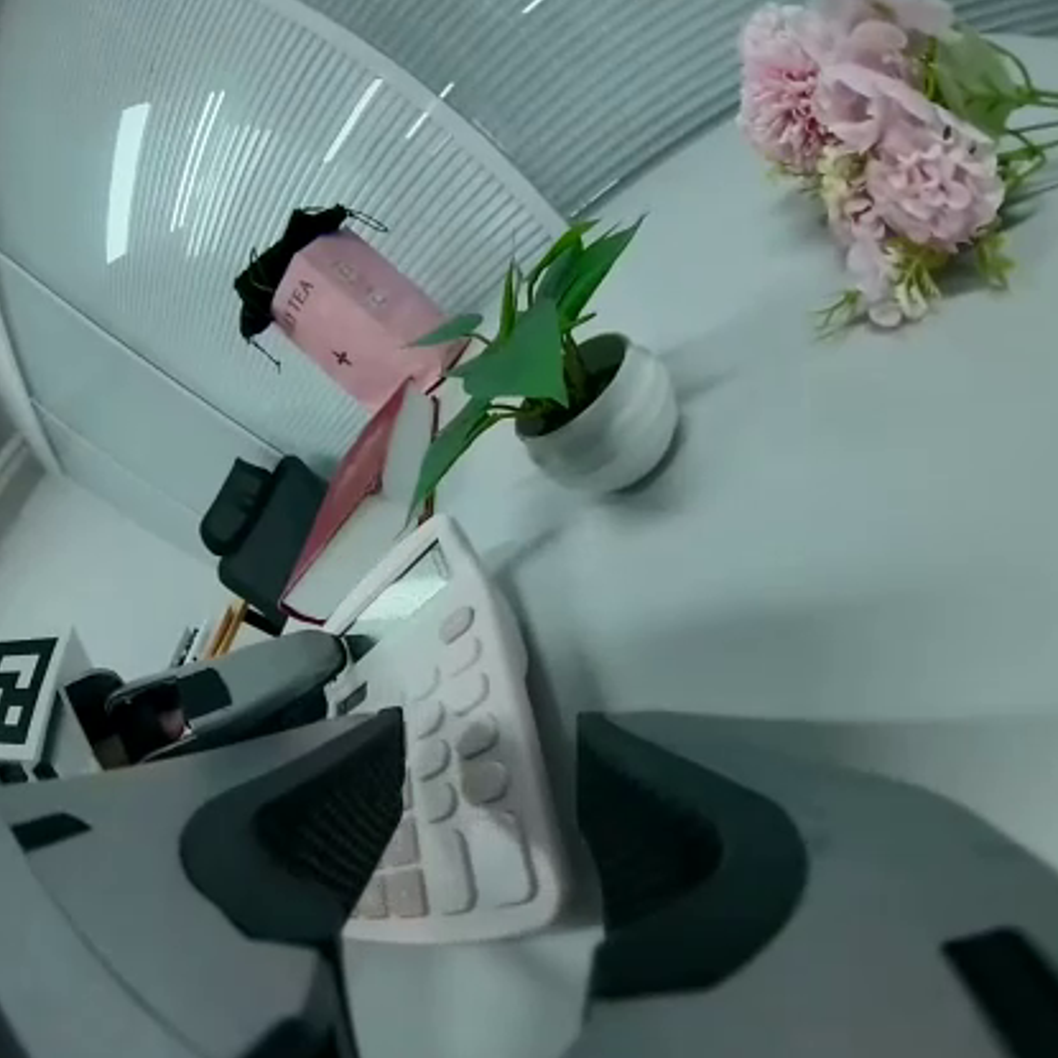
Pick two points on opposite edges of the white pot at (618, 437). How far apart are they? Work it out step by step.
True span ≈ 5.4 cm
Edge pixels: (563, 482), (653, 359)
Span in pixels = √((653 - 563)² + (482 - 359)²) = 152 px
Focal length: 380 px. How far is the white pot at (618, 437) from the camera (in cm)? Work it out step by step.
Distance = focal length · true span / span in pixels = 380 · 5.4 / 152 = 13.5 cm
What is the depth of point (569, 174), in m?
0.475
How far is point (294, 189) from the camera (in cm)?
54.4
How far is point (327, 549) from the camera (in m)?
0.301
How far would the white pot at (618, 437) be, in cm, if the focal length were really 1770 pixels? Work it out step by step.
Distance = focal length · true span / span in pixels = 1770 · 5.4 / 152 = 62.9 cm
